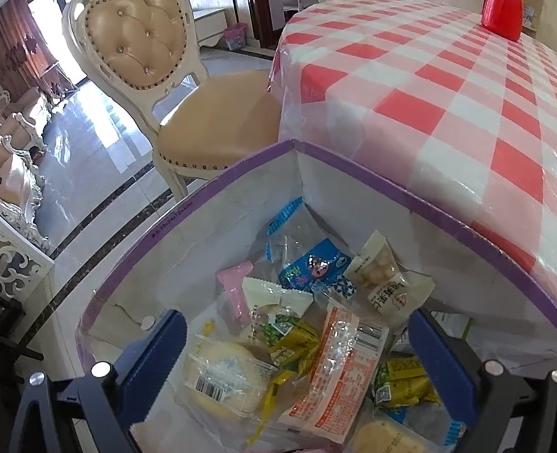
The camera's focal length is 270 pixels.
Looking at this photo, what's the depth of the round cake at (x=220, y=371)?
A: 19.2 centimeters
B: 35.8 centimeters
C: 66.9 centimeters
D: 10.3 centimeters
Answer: A
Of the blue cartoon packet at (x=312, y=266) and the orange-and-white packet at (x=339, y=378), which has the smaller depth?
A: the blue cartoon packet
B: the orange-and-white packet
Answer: B
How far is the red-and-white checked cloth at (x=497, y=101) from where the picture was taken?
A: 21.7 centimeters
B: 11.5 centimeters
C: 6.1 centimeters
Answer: A
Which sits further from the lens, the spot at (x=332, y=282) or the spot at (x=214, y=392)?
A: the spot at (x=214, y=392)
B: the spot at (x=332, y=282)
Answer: B
